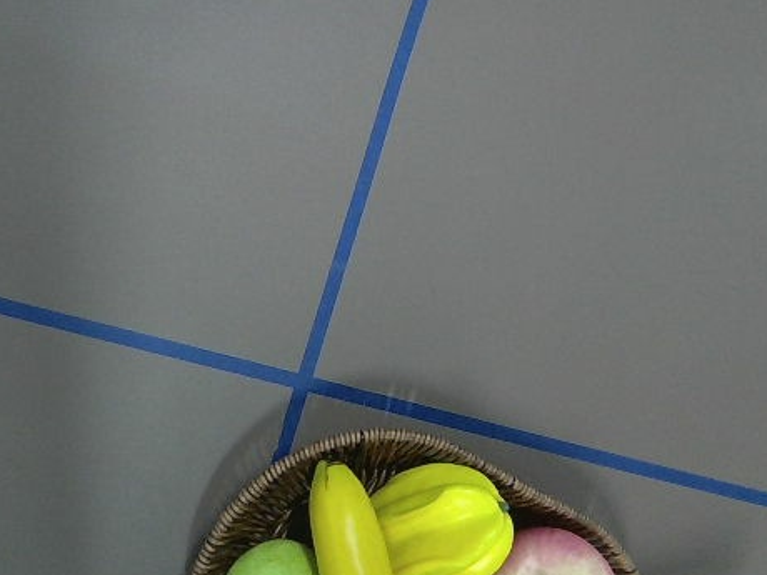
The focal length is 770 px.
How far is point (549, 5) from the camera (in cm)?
51.2
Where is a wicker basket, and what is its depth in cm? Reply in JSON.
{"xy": [269, 510], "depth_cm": 47.6}
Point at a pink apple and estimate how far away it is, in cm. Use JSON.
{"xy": [551, 557], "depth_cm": 45.8}
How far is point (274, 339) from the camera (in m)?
0.491
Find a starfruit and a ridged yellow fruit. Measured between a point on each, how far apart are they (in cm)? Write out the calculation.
Starfruit: pixel (442, 512), depth ≈ 43.9 cm
Ridged yellow fruit: pixel (347, 532), depth ≈ 42.2 cm
Offset across the image ≈ 5.6 cm
Depth offset = 43.9 − 42.2 = 1.7 cm
Distance = √(offset across the image² + depth offset²) = √(5.6² + 1.7²) = 5.9 cm
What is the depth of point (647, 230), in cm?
53.0
